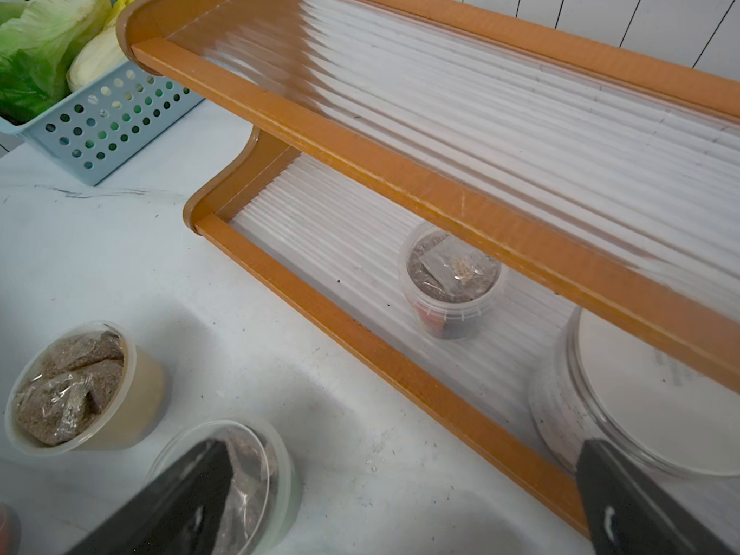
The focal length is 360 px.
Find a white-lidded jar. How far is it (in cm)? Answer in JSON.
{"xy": [447, 320], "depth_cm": 23.5}
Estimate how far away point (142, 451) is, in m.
0.264
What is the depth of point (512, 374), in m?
0.270
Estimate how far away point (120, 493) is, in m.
0.251
